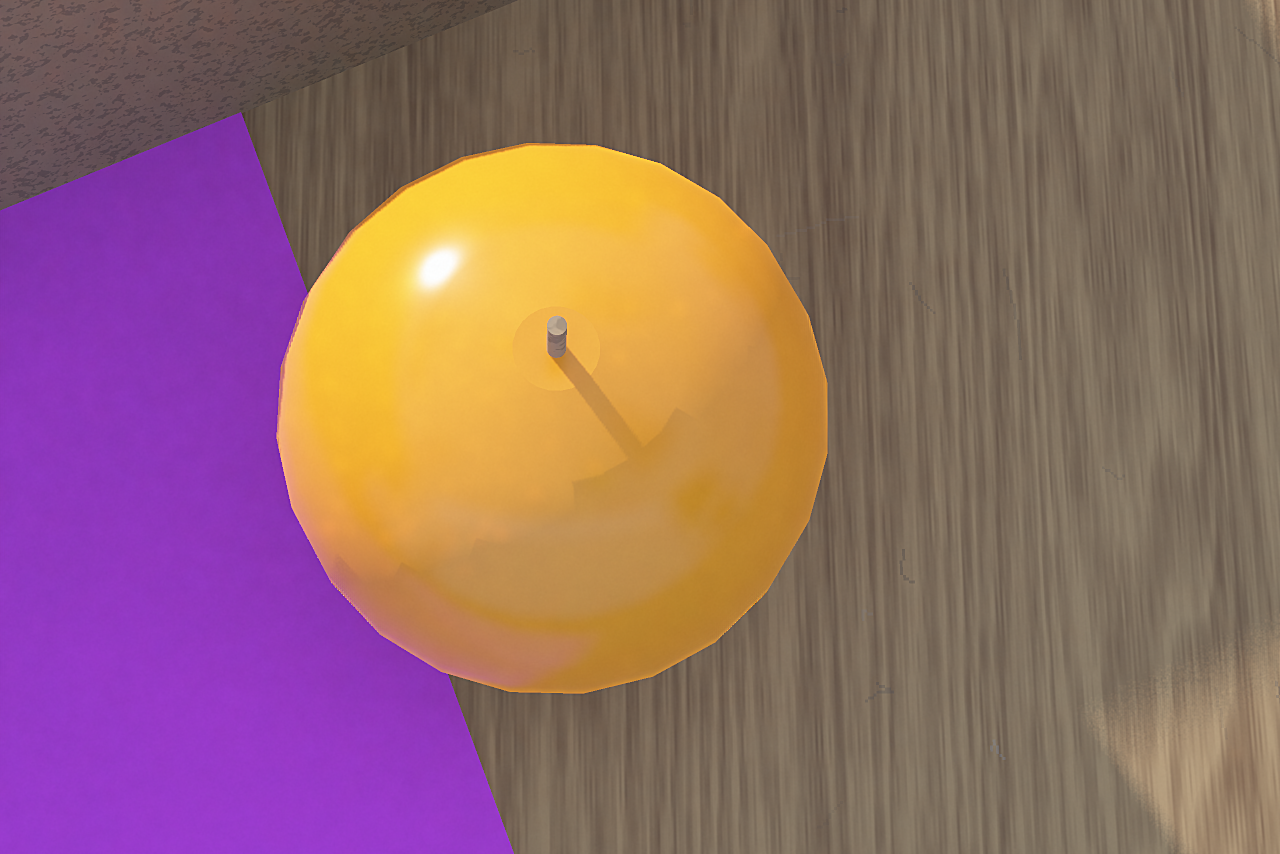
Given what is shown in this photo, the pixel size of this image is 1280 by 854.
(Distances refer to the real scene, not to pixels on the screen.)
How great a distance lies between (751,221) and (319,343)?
0.10 metres

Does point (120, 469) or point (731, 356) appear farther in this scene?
point (120, 469)

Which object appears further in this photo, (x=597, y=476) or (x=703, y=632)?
(x=703, y=632)

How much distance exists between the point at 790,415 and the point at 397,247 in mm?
57

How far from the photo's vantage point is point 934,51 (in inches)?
14.86

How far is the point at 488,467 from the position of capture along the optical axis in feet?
0.94

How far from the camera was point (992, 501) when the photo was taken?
1.177ft

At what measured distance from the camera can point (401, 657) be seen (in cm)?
34.8

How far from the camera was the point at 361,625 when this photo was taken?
349 millimetres

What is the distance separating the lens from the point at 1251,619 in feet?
1.17

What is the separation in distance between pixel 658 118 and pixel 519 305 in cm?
9.3

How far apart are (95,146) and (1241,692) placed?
0.658 feet

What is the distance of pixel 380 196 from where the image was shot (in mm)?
367

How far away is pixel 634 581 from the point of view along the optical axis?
291 millimetres

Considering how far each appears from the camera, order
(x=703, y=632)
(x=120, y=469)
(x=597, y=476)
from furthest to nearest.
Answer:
(x=120, y=469)
(x=703, y=632)
(x=597, y=476)

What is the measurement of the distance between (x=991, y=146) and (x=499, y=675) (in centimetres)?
13.1

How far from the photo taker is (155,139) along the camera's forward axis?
0.36 metres

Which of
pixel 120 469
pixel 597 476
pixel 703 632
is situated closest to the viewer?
pixel 597 476

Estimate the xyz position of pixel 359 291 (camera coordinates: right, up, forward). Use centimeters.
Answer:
(-3.7, 1.8, 29.7)

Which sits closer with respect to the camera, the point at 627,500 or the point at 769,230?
the point at 627,500

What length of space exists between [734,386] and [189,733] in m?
0.11

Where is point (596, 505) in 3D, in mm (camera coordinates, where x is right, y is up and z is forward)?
(-6, -10, 286)

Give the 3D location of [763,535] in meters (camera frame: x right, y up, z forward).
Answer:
(0.017, -0.015, 0.301)
